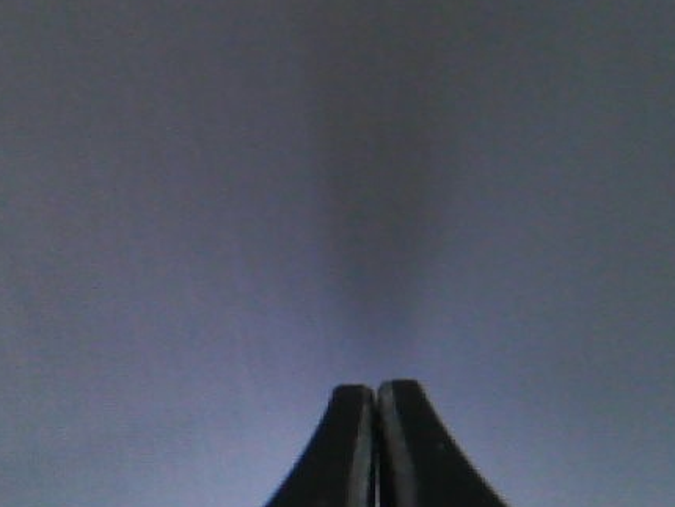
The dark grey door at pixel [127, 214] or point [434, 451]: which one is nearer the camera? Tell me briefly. Depth-wise, of the dark grey door at pixel [127, 214] and point [434, 451], the nearer is point [434, 451].
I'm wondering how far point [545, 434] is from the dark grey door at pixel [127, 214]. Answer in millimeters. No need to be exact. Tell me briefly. The straight-line distance between the dark grey door at pixel [127, 214] and point [545, 434] is 87mm.
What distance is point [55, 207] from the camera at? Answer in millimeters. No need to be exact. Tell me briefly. The camera sees point [55, 207] at a depth of 119mm.
